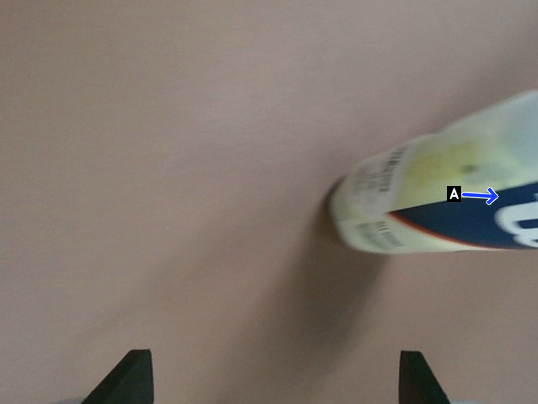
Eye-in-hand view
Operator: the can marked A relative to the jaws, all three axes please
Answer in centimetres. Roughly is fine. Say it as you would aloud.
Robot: right: ten centimetres, up: seven centimetres, forward: four centimetres
